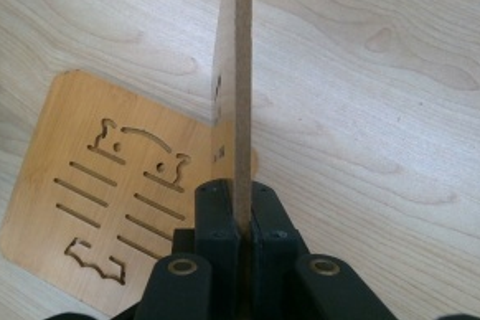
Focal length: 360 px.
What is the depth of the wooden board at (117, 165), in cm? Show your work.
True size ≈ 13.8 cm
Opposite edges: (64, 290), (146, 99)
Apparent size = √((146 − 64)² + (290 − 99)²) = 208 px
Distance = focal length × true size ÷ apparent size = 360 × 13.8 ÷ 208 = 23.9 cm
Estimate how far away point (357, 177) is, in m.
0.21
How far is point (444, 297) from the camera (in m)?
0.20
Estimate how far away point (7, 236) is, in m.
0.25
